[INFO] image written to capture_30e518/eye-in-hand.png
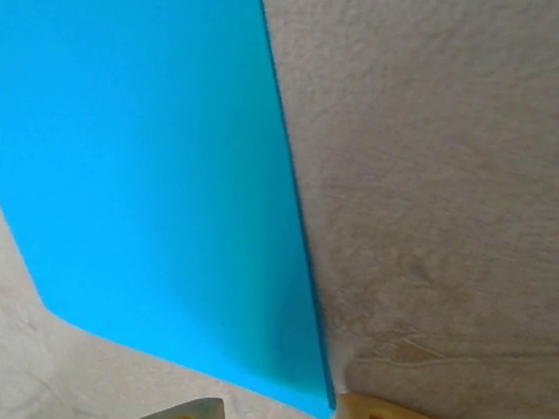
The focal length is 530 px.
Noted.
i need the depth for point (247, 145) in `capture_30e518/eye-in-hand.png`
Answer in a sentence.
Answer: It's about 3.1 in away.
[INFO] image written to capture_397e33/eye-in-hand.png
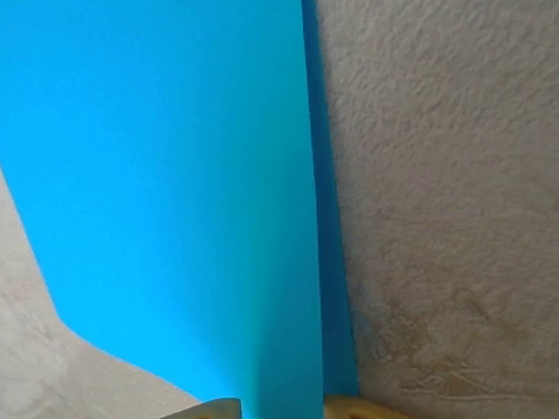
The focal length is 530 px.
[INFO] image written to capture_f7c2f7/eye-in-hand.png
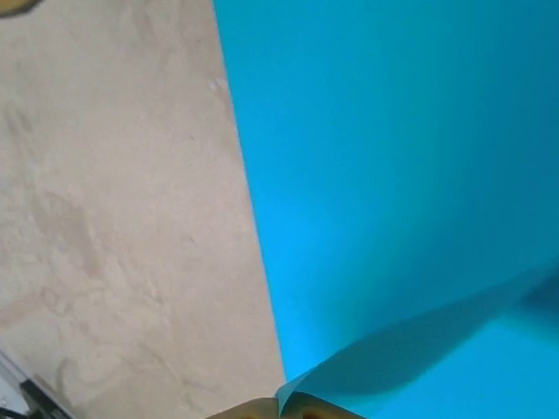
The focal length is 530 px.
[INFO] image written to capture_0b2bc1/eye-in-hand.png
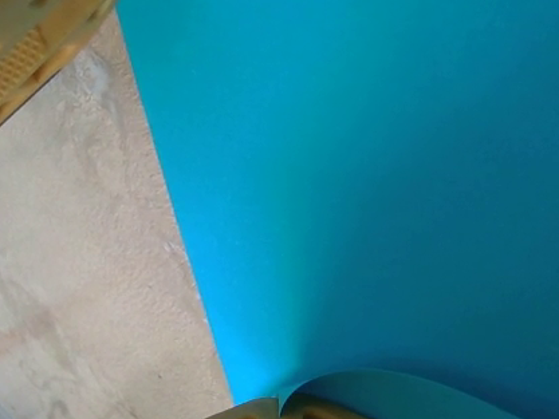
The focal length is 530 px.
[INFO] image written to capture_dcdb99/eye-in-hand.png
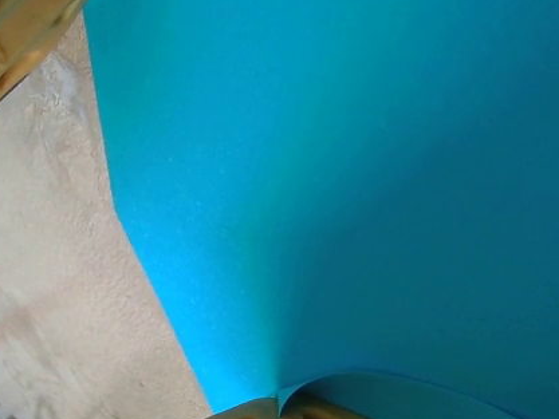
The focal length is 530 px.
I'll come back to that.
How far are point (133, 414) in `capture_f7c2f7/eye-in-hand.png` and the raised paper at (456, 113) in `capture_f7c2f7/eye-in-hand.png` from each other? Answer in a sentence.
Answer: It's about 10.8 in.
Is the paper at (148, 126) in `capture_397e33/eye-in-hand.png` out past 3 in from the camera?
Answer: yes
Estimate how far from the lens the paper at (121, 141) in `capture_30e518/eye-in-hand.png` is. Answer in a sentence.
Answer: It's 3.8 in away.
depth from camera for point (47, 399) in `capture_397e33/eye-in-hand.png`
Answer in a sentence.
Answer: I'd say 8.8 in.
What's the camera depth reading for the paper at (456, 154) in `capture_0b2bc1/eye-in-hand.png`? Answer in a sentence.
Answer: The paper at (456, 154) in `capture_0b2bc1/eye-in-hand.png` sits about 2.2 in away.
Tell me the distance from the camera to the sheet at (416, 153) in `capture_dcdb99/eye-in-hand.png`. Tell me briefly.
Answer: 2.1 in or so.
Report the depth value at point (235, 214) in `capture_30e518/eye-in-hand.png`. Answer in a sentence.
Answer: Its depth is about 3.4 in.
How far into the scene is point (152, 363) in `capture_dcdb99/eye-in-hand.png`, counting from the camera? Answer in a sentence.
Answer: The camera is 5.2 in from point (152, 363) in `capture_dcdb99/eye-in-hand.png`.
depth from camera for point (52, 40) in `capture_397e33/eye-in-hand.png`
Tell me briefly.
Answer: About 3.8 in.
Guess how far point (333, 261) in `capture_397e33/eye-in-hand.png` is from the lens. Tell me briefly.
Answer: Approximately 3.1 in.
